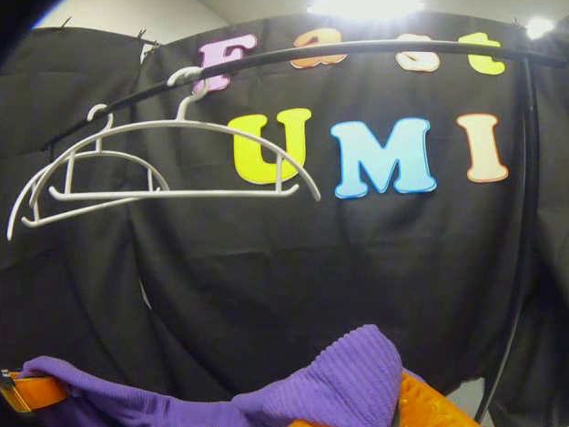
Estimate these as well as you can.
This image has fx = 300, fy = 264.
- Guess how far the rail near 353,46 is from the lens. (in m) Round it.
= 0.27
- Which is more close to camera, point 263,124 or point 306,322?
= point 306,322
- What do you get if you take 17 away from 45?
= 28
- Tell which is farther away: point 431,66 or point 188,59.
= point 188,59
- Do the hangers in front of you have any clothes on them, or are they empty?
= The hangers are empty.
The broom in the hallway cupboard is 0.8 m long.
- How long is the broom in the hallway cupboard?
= 0.8 m
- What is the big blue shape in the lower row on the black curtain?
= A letter M
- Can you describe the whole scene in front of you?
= A dark clothes rack stands in front of black curtains, with pale hangers on its left side. Colourful cut-out letters are fixed to the curtain, and purple ribbed fabric with some orange parts fills the bottom of the view. Bright lights shine at the top.
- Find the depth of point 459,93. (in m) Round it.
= 0.98
